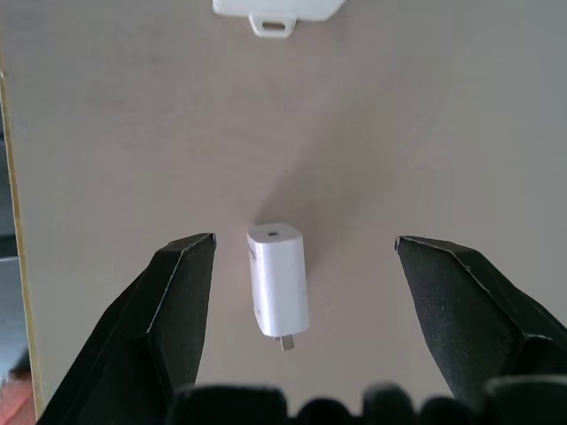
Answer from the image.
i need the depth for the spot at [220, 116]
No need to be exact. Answer in a sentence. It's roughly 169 millimeters from the lens.
What distance separates the white charger located at [279, 280] from the camera? No need to be exact. Answer in a sentence. It's 157 millimeters away.
Need depth of the spot at [258, 211] from the camera. No need to be exact. Answer in a sentence. The camera is 182 millimeters from the spot at [258, 211].
I'm checking: the spot at [216, 158] further than 80 millimeters from the camera? Answer yes or no. yes
how far away is the white charger located at [279, 280] from the spot at [216, 158]
No need to be exact. Tell me briefly. Best guess: 66 millimeters.
What is the depth value of the spot at [154, 132]? No need to be exact. Tell me briefly. 162 millimeters or so.
Tell me the distance from the viewpoint to the spot at [190, 132]. No need to be exact. Tell me briefly. Maybe 166 millimeters.
How far is the spot at [275, 305] from where the picture was taken? No need to be exact. Answer in a sentence. It's 158 millimeters away.
